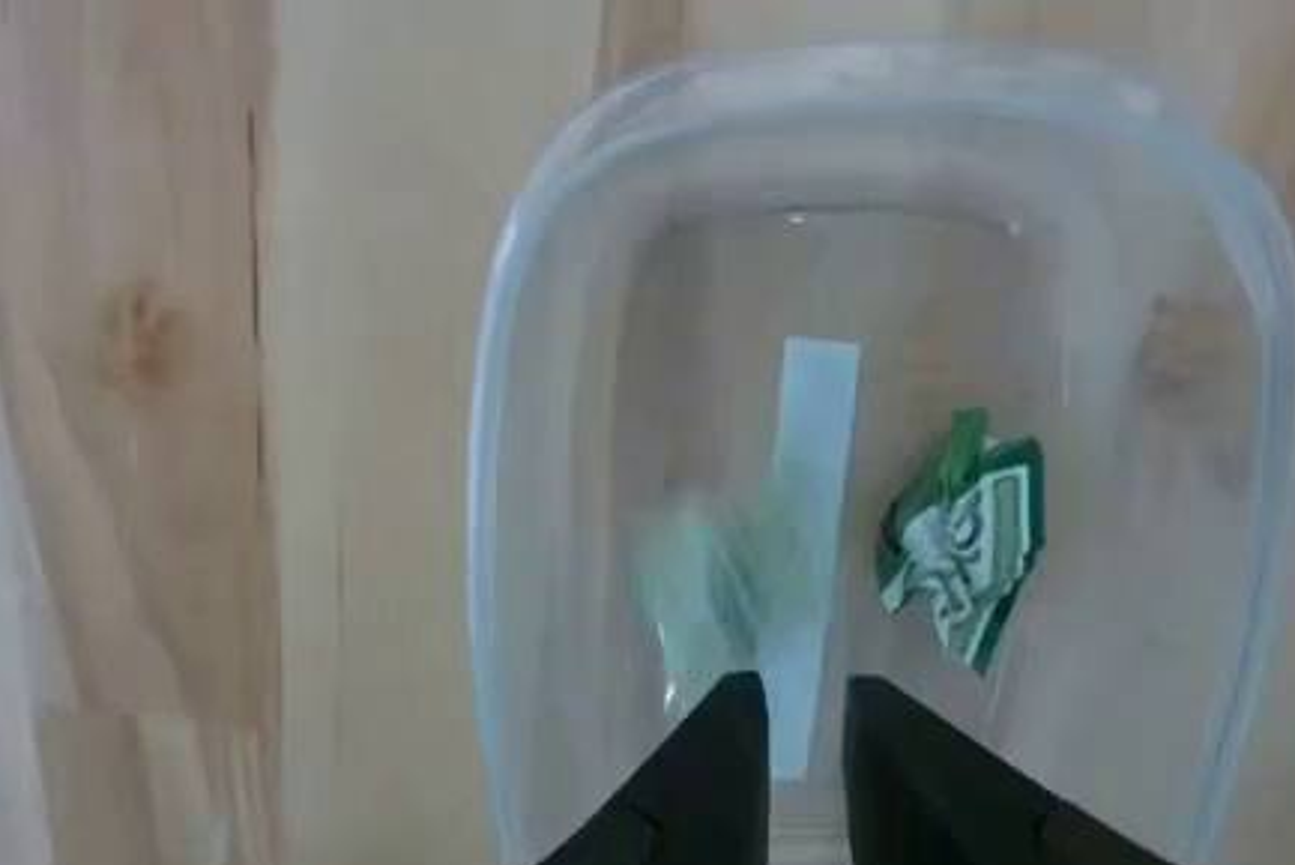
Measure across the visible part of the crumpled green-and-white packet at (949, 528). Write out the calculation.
Physical span ≈ 2.6 cm
Edges: (893, 503), (1033, 565)
Span in the image = √((1033 − 893)² + (565 − 503)²) = 153 px
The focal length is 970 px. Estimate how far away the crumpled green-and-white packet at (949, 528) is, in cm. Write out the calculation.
Distance = focal length × physical span / span in the image = 970 × 2.6 / 153 = 16.5 cm
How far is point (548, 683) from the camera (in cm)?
17.7
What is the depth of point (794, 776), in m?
0.20
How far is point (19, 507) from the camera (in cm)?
18.7
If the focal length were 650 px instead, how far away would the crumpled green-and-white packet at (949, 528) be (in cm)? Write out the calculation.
Distance = focal length × physical span / span in the image = 650 × 2.6 / 153 = 11.0 cm
